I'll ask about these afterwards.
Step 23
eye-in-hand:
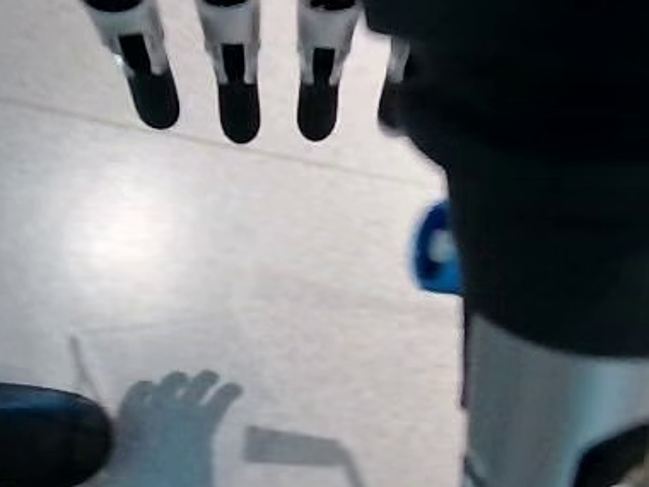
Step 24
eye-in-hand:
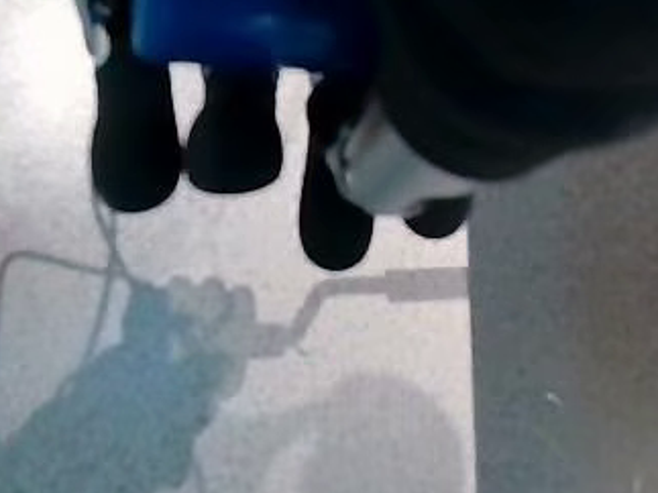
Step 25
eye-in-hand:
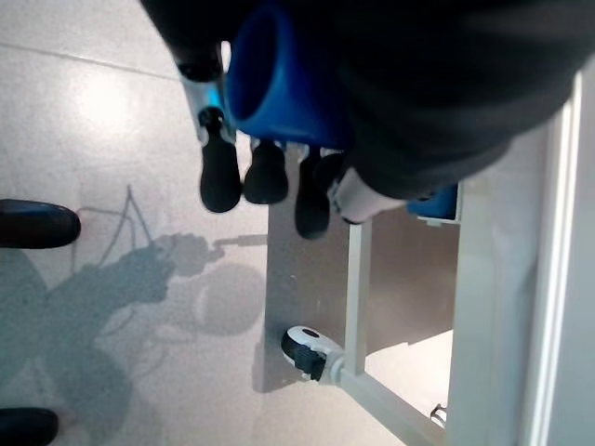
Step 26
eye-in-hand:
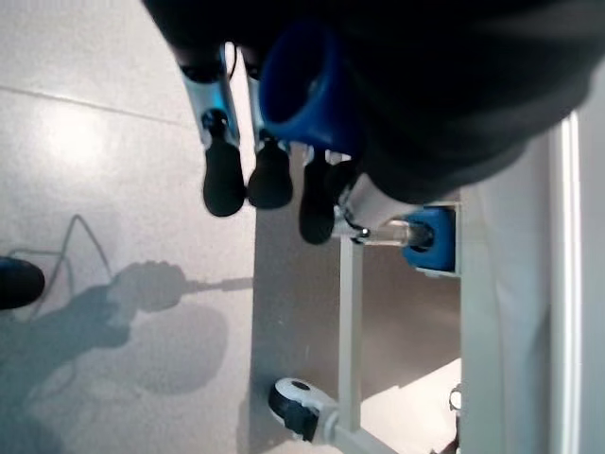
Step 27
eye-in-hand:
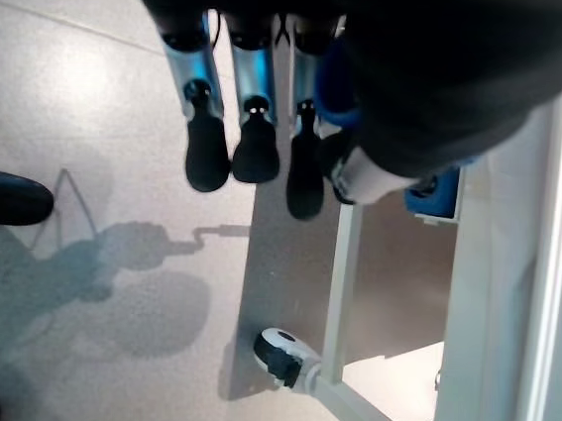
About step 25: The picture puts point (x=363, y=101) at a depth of 6.3 cm.
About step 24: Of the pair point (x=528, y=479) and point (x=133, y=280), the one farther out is point (x=528, y=479).
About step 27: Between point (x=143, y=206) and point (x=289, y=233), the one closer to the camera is point (x=143, y=206).
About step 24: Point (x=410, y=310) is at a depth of 45.6 cm.
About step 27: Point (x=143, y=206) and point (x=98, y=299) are 16.5 cm apart.
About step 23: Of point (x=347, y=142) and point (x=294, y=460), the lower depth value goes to point (x=294, y=460).
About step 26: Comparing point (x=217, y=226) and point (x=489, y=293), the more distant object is point (x=217, y=226).
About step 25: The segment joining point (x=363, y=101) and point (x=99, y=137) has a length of 55.2 cm.
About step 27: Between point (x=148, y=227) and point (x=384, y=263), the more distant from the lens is point (x=384, y=263).
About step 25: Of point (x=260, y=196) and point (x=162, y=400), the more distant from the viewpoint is point (x=162, y=400).
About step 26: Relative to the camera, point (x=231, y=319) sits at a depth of 58.8 cm.
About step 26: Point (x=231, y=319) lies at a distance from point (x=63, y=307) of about 26.3 cm.
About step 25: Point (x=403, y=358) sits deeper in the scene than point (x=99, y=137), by 50.1 cm.
